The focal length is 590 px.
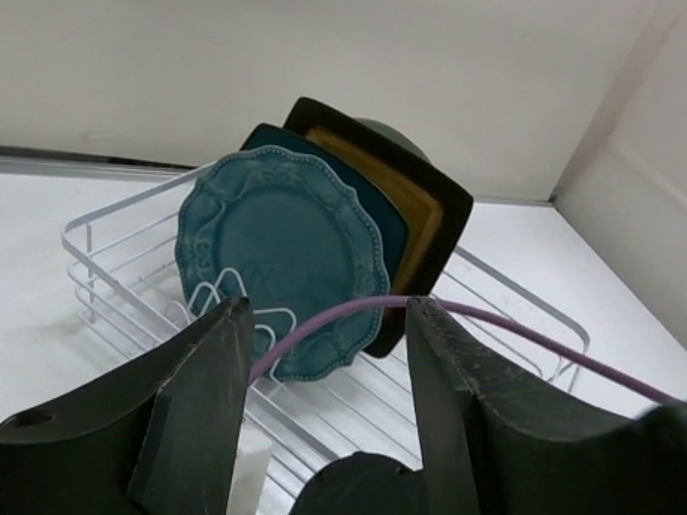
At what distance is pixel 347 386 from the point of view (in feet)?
1.883

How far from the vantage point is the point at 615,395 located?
70.7 cm

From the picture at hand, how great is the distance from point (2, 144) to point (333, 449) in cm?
50.0

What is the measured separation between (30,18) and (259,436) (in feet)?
1.648

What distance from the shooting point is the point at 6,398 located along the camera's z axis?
0.449 m

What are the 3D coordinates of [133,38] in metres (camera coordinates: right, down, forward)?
(-0.229, -0.240, 0.633)

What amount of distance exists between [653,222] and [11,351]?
91.3 centimetres

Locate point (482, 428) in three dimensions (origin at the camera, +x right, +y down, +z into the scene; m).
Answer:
(0.017, 0.020, 0.070)

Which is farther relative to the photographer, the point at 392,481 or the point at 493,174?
the point at 493,174

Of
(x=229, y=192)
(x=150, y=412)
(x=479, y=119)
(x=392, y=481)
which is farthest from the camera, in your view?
(x=479, y=119)

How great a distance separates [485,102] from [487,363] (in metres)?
0.845

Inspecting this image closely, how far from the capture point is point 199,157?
2.510ft

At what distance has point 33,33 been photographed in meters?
0.594

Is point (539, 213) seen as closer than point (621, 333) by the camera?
No

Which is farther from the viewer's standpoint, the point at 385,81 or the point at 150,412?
the point at 385,81

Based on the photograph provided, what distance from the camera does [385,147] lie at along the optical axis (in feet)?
1.666

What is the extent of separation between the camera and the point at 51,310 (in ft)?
1.714

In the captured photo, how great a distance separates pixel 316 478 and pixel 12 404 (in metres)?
0.306

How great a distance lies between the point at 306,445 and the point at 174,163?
419mm

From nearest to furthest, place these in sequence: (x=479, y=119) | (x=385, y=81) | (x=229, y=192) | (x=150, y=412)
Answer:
(x=150, y=412) → (x=229, y=192) → (x=385, y=81) → (x=479, y=119)

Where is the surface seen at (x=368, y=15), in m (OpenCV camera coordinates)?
(0.032, -0.299, 0.715)

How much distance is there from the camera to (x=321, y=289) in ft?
1.603

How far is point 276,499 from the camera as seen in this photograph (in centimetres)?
46.4
